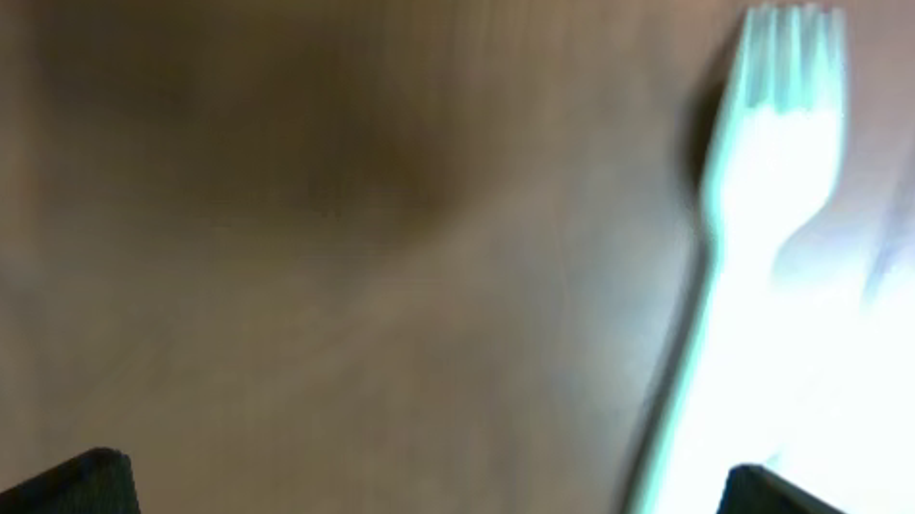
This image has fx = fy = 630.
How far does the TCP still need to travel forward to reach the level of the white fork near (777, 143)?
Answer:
I'd say 0.067 metres.
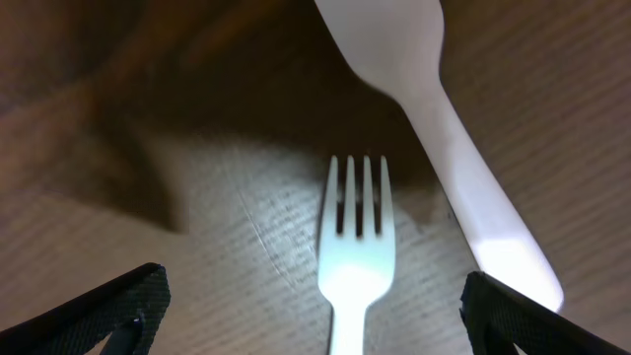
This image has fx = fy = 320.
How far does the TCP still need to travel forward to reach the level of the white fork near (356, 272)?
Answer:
I'd say 0.016 metres.
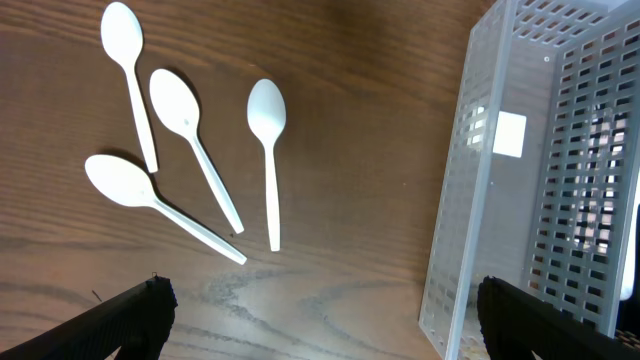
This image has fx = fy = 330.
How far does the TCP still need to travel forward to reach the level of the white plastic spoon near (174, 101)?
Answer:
I'd say 0.238 metres.
